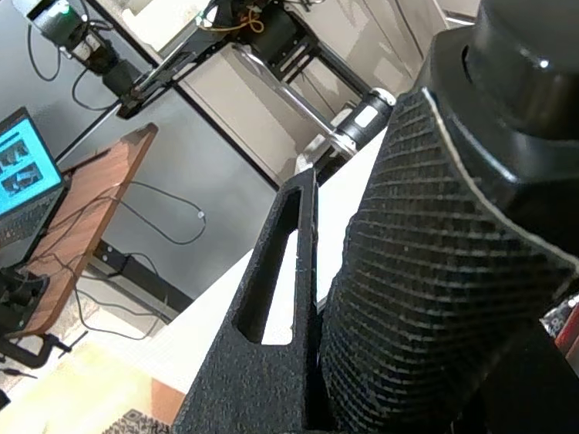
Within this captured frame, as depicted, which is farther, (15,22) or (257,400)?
(15,22)

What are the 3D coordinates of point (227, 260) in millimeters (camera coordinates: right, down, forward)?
(-230, 162, 1889)

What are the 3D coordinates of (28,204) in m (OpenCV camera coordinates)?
(-0.653, -0.031, 1.297)

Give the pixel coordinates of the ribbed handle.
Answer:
[437, 270]

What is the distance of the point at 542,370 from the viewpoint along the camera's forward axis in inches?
3.03

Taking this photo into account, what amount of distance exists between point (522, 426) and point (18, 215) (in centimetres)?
141.9

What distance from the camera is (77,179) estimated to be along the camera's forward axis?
48.96 inches

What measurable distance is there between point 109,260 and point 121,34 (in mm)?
635

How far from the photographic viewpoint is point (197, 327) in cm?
51.2

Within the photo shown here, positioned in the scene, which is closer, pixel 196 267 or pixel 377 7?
pixel 377 7

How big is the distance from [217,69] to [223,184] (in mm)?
388

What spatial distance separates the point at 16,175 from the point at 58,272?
17.29 inches

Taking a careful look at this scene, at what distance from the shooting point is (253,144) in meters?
1.797

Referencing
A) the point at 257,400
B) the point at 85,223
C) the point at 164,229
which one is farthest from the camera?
the point at 164,229

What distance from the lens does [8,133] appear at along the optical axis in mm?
1263

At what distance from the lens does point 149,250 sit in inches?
67.68

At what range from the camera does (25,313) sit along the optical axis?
3.109 ft

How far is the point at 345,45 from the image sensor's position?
1592mm
